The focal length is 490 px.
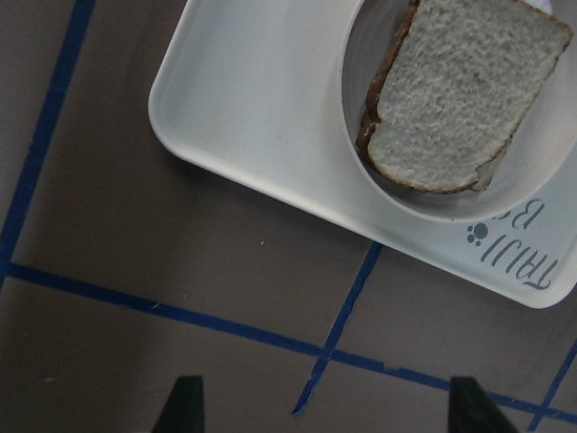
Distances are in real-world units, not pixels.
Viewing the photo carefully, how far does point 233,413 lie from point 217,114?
0.722 feet

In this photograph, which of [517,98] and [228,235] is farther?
[228,235]

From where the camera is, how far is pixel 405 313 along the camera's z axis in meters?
0.382

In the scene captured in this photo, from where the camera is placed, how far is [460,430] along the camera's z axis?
127 millimetres

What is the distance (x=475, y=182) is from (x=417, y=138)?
5.4 cm

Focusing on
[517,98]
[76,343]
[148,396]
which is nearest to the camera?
[517,98]

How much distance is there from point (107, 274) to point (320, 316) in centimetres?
15.0

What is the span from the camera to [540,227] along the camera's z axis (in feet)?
1.280

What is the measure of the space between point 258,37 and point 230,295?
16.5 cm

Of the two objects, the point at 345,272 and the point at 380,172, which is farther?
the point at 345,272

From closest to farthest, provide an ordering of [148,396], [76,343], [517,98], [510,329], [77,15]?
[77,15] < [517,98] < [76,343] < [148,396] < [510,329]

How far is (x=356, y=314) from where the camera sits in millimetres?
367

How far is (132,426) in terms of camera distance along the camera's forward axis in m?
0.343

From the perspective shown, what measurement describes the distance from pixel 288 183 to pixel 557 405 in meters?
0.375

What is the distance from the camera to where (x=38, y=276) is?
290 mm

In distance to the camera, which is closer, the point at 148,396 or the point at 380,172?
the point at 380,172

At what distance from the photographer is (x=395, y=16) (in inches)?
11.05

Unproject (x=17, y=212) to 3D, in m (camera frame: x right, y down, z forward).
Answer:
(-0.151, -0.002, 0.274)

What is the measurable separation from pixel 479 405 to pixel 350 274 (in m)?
0.231

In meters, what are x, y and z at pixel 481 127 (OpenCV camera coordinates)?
(0.113, -0.052, 0.286)

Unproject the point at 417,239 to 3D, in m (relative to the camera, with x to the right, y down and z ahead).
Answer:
(0.094, 0.017, 0.359)

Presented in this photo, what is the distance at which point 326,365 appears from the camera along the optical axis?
14.75 inches

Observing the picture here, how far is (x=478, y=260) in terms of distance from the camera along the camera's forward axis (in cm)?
38.2
